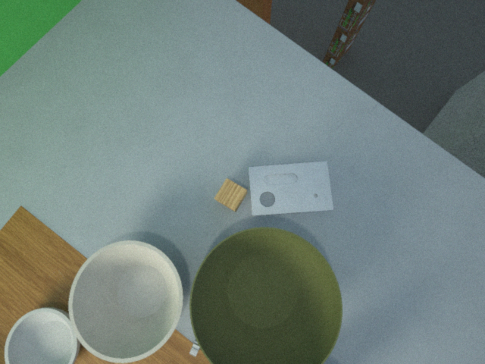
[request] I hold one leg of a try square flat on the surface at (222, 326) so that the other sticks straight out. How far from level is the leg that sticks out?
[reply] 36°.
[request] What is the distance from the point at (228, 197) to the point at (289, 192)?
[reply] 0.10 m.
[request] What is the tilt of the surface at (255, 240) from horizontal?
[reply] 57°.
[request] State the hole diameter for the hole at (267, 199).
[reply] 0.02 m.
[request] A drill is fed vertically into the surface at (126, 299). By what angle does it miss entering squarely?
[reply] 0°.
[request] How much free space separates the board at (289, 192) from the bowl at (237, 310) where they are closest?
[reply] 0.04 m.
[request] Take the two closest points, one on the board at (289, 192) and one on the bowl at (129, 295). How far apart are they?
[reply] 0.13 m.
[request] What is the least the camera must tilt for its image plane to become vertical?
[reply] 79°.
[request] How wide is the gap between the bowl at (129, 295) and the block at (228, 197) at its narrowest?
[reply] 0.10 m.
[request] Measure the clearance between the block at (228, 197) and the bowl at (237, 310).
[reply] 0.04 m.
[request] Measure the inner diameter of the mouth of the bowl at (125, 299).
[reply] 0.14 m.
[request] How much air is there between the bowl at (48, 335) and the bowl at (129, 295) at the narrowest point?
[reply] 0.03 m.
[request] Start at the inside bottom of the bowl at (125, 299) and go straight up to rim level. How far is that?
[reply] 0.05 m.
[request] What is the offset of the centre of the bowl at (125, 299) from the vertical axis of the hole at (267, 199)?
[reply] 0.23 m.
